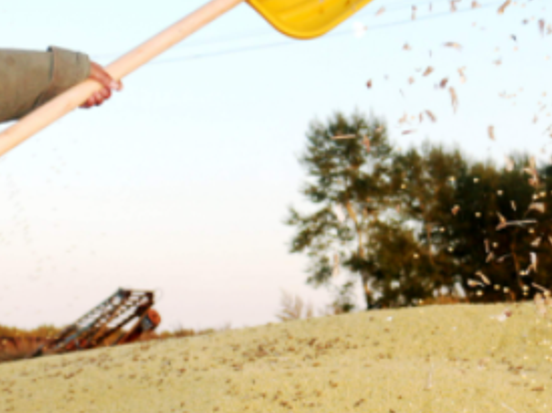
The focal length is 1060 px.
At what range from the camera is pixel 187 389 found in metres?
6.10

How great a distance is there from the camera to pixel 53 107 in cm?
280

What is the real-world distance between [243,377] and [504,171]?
10.6 meters

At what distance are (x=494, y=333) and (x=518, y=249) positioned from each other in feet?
27.9

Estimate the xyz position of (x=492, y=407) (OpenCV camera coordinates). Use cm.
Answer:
(112, 104, 546)

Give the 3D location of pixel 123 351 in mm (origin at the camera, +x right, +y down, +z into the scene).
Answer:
(-1148, 1098, 8095)

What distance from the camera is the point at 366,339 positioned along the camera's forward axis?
7.22 m

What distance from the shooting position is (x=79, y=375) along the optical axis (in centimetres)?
717

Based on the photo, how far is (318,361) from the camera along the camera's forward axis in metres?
6.72

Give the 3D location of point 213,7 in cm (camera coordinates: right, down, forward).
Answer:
(-19, -61, 324)

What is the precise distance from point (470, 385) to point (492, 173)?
10503 mm

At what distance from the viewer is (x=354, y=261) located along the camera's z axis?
1702cm

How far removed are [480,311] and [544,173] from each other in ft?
25.6

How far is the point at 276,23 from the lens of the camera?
3472mm

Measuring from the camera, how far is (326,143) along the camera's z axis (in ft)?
58.7

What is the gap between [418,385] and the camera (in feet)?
18.8
